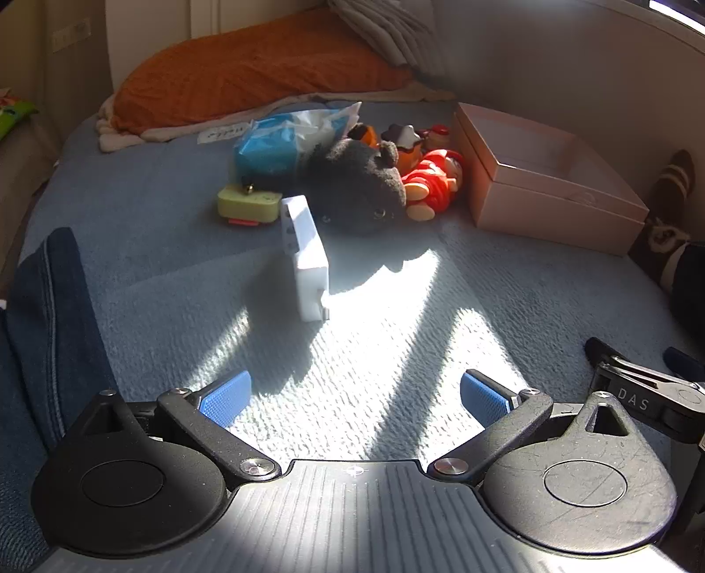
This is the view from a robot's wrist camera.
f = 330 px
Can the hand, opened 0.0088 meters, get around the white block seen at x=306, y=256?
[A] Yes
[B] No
B
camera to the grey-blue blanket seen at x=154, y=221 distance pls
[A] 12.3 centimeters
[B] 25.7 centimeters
B
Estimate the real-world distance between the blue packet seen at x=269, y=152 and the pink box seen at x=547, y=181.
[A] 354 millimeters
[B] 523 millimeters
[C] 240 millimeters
C
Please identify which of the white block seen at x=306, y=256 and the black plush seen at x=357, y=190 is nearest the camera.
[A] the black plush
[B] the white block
B
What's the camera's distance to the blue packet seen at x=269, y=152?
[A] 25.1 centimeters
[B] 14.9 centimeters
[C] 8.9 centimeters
A
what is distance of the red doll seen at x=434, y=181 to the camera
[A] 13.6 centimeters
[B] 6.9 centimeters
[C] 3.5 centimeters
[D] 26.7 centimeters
D
